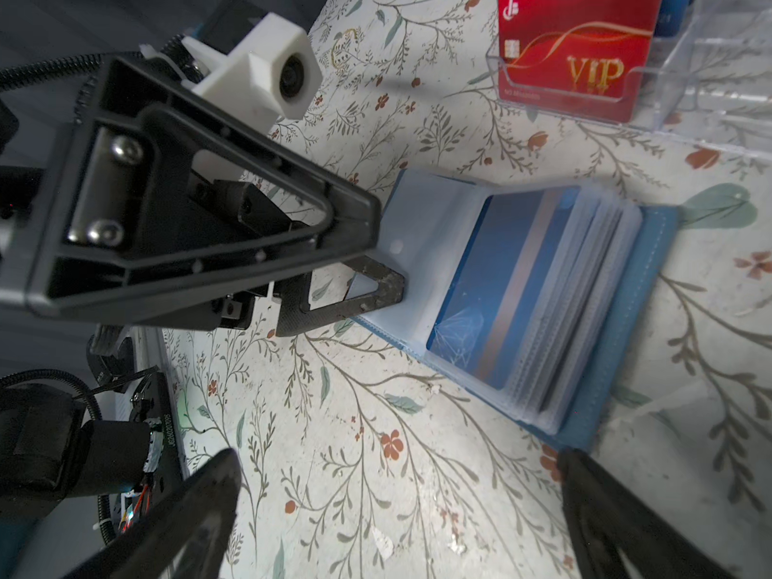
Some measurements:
Reading the camera's view from left to right, is the gripper reached after the red VIP card at pixel (571,45)?
Answer: no
Does the blue VIP card at pixel (513,246) come before or after the image centre in a right-to-left scan?
Answer: before
